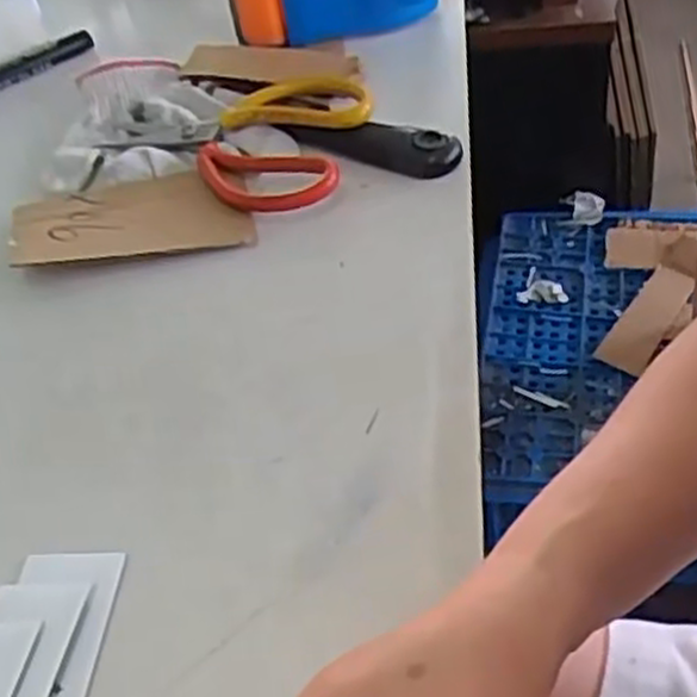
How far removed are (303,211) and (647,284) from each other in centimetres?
59.0

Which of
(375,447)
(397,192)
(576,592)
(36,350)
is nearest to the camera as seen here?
(576,592)

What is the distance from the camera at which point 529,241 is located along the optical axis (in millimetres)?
1110

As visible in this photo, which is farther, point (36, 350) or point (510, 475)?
point (510, 475)

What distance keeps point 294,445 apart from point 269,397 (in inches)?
1.47

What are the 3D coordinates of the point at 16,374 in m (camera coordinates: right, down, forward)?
(-0.166, 0.015, 0.486)

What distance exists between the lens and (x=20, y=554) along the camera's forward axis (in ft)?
1.344

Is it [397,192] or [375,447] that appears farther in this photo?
[397,192]

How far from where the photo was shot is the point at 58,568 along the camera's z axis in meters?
0.399

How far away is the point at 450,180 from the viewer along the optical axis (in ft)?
1.871

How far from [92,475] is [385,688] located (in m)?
0.223

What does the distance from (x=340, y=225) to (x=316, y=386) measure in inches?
5.14

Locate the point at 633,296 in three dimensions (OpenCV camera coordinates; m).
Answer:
(0.328, -0.061, 1.027)

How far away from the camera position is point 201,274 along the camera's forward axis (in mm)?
533

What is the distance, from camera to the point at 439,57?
72.8 centimetres

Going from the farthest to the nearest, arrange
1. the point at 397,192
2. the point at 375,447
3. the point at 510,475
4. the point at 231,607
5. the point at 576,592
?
the point at 510,475 → the point at 397,192 → the point at 375,447 → the point at 231,607 → the point at 576,592

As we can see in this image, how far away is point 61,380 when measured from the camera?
1.602 feet

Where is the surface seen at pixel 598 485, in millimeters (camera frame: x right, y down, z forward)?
(89, 49, 314)

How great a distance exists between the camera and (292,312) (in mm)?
501

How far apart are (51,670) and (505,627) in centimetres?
19.3

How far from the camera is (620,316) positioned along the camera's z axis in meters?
1.005

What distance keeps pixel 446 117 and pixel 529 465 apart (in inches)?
13.22

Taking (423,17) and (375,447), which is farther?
(423,17)
